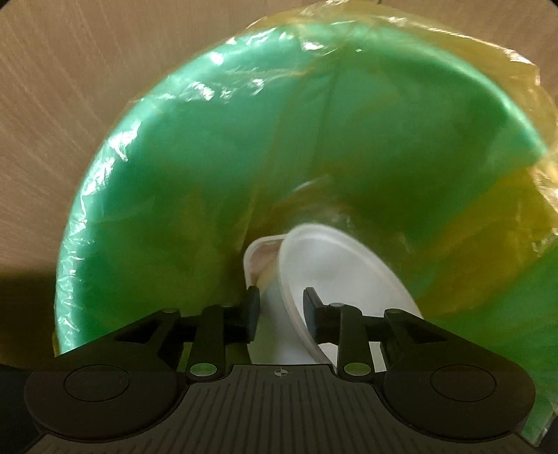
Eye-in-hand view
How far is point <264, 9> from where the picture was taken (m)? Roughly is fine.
0.12m.
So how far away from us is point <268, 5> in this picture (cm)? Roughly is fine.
12cm.
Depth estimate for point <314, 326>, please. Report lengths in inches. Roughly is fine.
4in.
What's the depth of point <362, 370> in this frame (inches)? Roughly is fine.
2in.
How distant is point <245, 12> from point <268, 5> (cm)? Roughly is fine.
2cm.
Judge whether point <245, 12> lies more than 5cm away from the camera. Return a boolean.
True
